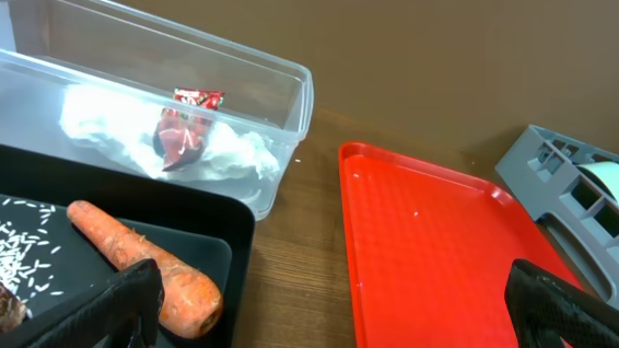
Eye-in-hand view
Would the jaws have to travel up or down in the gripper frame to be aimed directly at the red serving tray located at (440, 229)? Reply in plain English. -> To aim directly at the red serving tray located at (440, 229), the end effector must shift, in its own frame, down.
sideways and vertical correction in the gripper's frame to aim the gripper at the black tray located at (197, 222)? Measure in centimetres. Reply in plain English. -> To center the black tray located at (197, 222) on the tool axis, the gripper moves 11.8cm left and 11.3cm down.
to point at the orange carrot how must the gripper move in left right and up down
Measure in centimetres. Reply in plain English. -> Go 8.8cm left and 10.8cm down.
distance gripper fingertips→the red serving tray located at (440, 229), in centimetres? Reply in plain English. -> About 37.1cm from the red serving tray located at (440, 229).
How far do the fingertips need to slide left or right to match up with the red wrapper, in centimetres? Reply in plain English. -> 12.6cm left.
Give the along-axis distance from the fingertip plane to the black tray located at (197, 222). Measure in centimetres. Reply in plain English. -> Roughly 17.1cm ahead of the tips.
